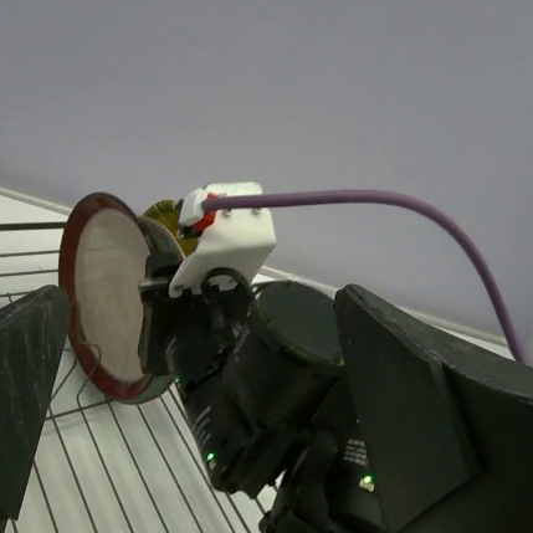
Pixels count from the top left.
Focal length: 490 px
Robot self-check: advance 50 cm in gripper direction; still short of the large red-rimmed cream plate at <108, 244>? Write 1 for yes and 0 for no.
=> 0
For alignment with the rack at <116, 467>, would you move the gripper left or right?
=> left
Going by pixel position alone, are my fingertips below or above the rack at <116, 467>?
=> above
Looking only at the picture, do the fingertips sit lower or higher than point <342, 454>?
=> higher
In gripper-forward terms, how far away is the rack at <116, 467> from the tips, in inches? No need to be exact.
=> 2
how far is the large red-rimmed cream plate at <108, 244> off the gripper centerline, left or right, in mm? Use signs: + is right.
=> -109
